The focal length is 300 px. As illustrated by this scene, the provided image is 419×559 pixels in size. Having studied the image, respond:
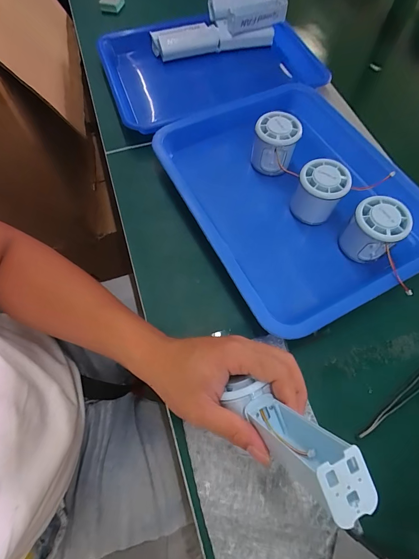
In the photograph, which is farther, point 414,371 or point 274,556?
point 414,371

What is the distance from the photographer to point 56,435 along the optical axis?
0.304 m

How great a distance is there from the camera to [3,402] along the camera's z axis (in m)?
0.277

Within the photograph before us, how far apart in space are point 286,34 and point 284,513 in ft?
2.217

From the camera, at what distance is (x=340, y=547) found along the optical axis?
245 mm

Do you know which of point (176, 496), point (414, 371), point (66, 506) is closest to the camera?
point (414, 371)

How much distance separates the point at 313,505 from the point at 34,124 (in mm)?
586

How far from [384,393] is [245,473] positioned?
16.0cm

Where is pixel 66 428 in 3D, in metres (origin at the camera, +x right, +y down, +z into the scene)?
(-0.150, 0.155, 0.315)

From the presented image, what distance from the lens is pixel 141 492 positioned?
0.389m

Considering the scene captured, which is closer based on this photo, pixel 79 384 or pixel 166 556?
pixel 79 384

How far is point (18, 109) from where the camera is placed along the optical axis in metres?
0.430

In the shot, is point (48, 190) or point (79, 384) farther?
point (48, 190)

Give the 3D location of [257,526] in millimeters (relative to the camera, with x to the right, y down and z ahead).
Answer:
(40, 205, 250)

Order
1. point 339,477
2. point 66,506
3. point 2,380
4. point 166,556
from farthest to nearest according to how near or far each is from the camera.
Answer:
point 166,556
point 66,506
point 2,380
point 339,477

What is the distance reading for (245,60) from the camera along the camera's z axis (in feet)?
1.871

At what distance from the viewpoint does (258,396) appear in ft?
0.777

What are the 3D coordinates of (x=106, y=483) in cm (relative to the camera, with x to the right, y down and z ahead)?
(-13.1, 26.0, 38.3)

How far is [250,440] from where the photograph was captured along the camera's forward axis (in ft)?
0.712

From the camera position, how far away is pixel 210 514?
0.254 metres

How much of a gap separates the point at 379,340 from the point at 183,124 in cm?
36.6

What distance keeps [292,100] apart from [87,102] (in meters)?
0.363

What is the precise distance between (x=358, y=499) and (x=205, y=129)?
435 mm
